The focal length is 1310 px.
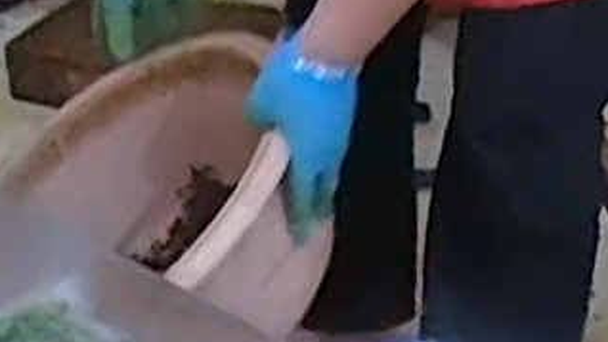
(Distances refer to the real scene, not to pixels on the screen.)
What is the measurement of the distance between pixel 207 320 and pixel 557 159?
18.82 inches

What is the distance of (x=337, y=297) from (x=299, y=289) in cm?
26.6

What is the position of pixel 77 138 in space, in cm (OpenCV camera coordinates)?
(-20.4, -2.8, 123.2)

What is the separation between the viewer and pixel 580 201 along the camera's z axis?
1.149m

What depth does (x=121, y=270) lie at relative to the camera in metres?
0.744

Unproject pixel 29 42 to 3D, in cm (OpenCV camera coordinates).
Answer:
(-37.1, -17.3, 186.4)

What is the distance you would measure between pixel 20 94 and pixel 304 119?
1085 mm

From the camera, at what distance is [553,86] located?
104.3 centimetres

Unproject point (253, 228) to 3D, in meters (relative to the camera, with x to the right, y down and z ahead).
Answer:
(-0.039, 0.045, 1.026)

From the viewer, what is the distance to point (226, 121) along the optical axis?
47.34 inches

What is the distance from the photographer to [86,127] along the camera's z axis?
1.226 metres

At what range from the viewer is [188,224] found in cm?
125.4

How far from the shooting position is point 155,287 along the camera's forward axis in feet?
2.428

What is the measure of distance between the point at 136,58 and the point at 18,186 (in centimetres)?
17.1

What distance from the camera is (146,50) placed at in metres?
1.218

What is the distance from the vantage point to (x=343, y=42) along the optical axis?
1093mm
